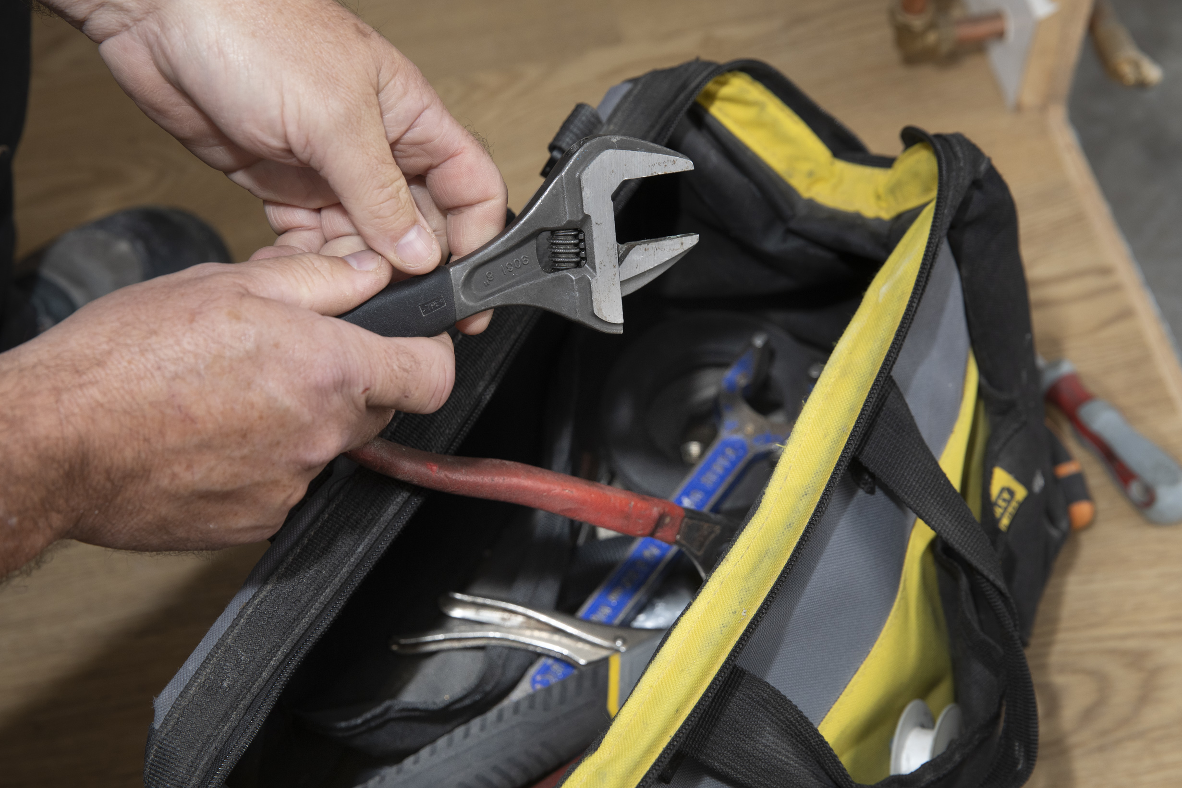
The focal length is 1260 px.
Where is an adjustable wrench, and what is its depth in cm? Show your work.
Position in the image: (546, 253)
Edges: (372, 331), (691, 168)
Apparent size = sqrt((691 - 372)**2 + (331 - 168)**2) = 358 px
Physical size ~ 12.5 cm
Depth = focal length * physical size / apparent size = 1260 * 12.5 / 358 = 44.0 cm
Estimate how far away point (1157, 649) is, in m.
0.62
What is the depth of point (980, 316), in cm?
53.4
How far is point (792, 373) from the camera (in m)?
0.65
